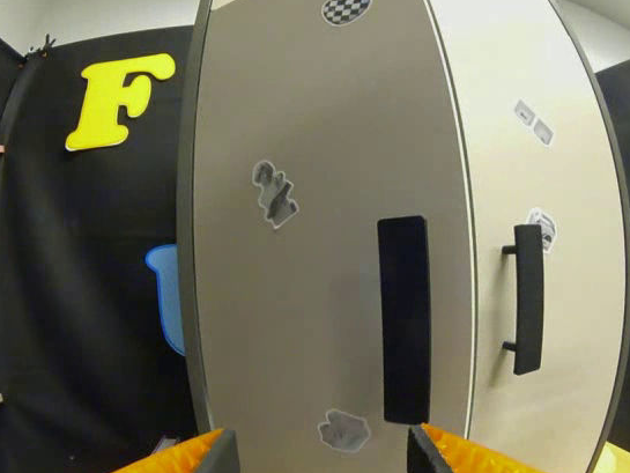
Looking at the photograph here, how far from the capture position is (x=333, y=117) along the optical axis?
0.284 meters

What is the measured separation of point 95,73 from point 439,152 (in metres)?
1.103

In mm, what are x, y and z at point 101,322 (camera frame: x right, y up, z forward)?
(-550, -239, 810)

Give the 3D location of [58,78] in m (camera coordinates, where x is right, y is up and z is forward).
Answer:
(-0.789, 0.572, 0.840)

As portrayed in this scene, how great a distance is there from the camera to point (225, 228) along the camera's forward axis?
35.5 cm

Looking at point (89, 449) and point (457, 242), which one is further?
point (89, 449)

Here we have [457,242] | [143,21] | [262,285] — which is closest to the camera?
[457,242]

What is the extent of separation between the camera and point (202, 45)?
1.337ft

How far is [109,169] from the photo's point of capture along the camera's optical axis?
2.826ft

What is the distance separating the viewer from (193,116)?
39.5 centimetres

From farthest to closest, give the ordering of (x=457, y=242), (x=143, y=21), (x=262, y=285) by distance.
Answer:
(x=143, y=21), (x=262, y=285), (x=457, y=242)

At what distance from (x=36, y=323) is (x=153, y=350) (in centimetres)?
34.6

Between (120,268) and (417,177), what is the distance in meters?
0.833

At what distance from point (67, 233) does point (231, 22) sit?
75.1 centimetres

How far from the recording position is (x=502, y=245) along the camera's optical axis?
23.3 cm

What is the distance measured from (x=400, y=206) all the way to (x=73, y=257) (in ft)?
2.916

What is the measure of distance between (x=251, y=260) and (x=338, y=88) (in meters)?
0.188

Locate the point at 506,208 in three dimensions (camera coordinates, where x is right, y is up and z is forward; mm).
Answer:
(137, 24, 239)

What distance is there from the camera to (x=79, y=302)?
80.0 cm

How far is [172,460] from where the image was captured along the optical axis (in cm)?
10.5

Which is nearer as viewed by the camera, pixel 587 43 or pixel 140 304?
pixel 140 304

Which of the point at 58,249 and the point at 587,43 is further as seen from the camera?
the point at 587,43

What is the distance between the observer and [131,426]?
30.95 inches
